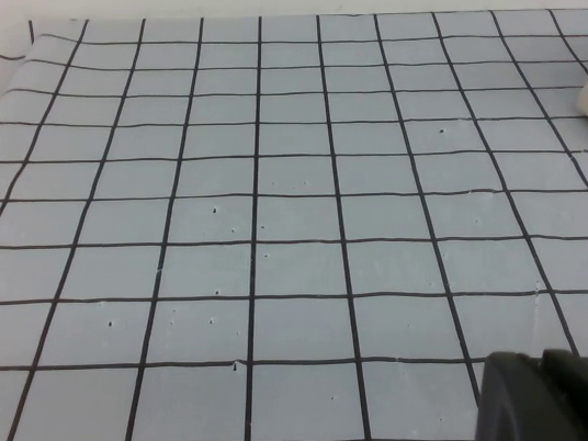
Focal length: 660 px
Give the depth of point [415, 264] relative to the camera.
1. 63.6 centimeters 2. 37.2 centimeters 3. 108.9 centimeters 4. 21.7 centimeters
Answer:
2
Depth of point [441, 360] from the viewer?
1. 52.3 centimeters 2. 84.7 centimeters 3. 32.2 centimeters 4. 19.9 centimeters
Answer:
3
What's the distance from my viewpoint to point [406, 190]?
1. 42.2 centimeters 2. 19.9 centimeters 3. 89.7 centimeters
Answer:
1
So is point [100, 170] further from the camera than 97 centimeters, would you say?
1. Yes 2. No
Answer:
2
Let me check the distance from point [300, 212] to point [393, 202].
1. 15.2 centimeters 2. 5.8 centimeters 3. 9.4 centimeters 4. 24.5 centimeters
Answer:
2
